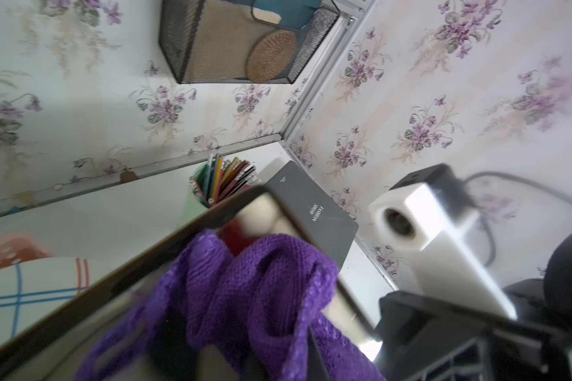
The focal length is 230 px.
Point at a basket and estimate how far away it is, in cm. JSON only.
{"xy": [219, 46], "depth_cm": 30.8}
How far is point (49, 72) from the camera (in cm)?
29.5
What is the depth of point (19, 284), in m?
0.256
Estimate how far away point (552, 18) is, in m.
0.410
